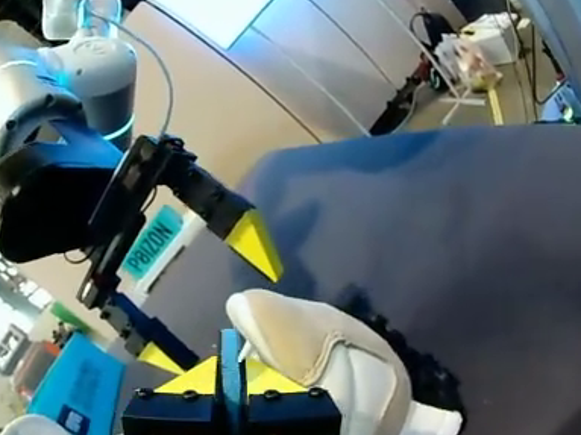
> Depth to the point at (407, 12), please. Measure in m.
About 2.145 m.
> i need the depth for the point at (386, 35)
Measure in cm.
Around 217.6 cm.
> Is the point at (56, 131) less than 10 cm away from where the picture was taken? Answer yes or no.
No.
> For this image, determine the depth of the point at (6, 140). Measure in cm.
The depth is 15.5 cm.
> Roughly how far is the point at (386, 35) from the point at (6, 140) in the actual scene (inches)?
That's roughly 103.9 in.
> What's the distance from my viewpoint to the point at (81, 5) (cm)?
Its depth is about 39.9 cm.
